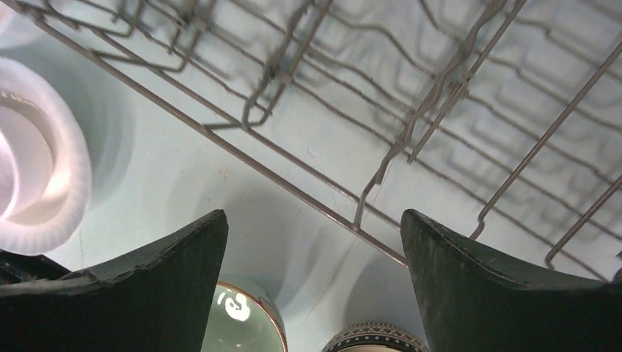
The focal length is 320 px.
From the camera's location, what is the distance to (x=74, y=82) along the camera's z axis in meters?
0.295

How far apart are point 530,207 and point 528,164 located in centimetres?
3.4

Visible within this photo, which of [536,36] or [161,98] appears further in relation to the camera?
[161,98]

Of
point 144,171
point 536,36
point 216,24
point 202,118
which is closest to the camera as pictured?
point 536,36

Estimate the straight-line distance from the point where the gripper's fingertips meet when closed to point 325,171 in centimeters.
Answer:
12.1

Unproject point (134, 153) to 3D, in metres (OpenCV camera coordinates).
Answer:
(-0.171, -0.022, 0.299)

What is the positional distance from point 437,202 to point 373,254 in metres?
0.070

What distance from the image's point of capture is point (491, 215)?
9.84 inches

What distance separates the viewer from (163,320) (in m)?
0.088

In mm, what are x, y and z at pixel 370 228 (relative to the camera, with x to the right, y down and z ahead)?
(48, 45, 271)

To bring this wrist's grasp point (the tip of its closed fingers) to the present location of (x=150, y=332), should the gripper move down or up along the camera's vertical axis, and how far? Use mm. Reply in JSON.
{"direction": "down", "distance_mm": 23}

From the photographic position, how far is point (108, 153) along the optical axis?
0.999 ft

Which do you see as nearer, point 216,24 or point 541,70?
point 541,70

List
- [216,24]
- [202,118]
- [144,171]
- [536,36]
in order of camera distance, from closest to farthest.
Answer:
[536,36] → [216,24] → [202,118] → [144,171]

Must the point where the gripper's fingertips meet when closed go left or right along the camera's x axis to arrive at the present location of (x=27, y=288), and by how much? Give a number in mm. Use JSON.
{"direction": "left", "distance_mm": 47}

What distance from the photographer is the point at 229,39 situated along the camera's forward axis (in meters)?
0.259

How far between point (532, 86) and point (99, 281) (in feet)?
0.892

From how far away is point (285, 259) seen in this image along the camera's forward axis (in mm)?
293

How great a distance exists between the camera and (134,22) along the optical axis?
0.271 meters

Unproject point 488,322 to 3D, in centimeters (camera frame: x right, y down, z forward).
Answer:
(4.1, 3.4, 7.3)

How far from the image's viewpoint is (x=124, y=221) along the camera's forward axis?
318mm

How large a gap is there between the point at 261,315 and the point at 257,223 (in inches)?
3.31

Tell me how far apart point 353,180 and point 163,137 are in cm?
17.8

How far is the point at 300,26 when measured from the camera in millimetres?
246

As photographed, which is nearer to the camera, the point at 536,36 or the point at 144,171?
the point at 536,36

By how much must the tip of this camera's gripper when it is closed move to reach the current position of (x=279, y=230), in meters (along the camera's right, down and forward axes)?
(-0.030, 0.031, 0.138)
